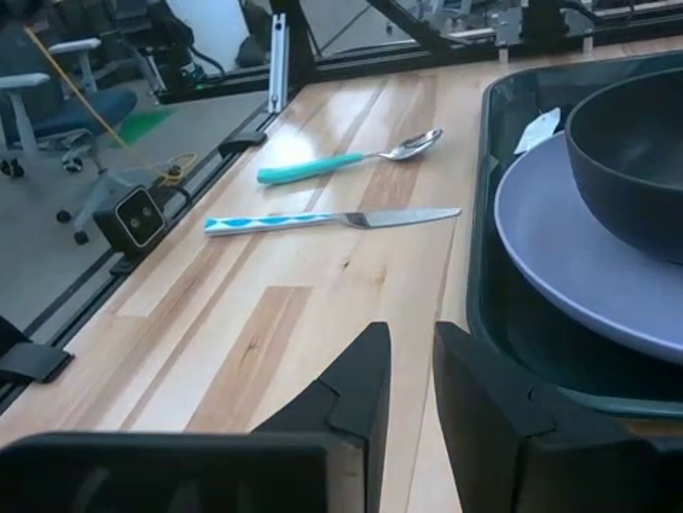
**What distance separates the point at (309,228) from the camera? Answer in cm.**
40.8cm

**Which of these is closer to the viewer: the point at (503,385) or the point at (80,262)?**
The point at (503,385)

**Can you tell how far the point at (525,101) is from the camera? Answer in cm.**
50.0cm

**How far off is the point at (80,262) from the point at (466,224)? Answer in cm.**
229.7cm

